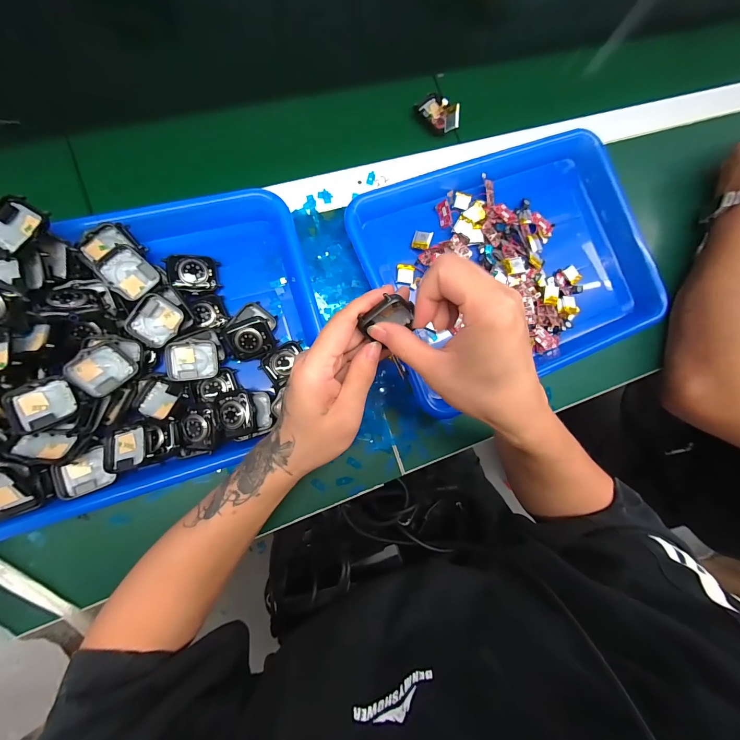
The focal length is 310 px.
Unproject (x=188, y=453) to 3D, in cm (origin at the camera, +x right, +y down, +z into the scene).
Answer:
(-16.9, 7.8, 29.2)

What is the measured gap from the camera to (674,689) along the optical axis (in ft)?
0.571

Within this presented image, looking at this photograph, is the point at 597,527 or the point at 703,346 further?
the point at 703,346

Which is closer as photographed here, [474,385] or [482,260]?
[474,385]

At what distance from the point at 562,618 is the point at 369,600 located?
0.170 metres

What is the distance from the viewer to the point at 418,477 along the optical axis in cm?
47.6

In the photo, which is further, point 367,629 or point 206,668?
point 367,629

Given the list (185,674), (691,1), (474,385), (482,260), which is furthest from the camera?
(691,1)

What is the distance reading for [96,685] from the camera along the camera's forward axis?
0.692 ft

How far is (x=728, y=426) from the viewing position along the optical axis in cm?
33.5

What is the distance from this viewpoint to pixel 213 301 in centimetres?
30.7

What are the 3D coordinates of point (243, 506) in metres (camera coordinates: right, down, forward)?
(-0.093, 0.101, 0.232)

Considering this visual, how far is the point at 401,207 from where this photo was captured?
14.21 inches

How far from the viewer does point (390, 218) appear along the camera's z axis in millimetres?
357

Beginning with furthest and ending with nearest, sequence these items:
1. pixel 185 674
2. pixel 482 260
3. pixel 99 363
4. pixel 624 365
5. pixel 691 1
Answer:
pixel 691 1 → pixel 624 365 → pixel 482 260 → pixel 99 363 → pixel 185 674

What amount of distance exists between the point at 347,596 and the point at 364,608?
31 mm

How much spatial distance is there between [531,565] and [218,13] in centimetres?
78.9

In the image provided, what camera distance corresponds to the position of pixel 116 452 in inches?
10.87

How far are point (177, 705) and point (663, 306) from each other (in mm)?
590

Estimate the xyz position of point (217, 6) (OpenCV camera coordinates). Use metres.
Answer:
(-0.216, -0.515, 0.445)

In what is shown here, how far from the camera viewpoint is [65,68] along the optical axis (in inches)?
15.80

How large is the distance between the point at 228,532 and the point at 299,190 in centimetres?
33.5

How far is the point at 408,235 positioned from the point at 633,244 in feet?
0.896
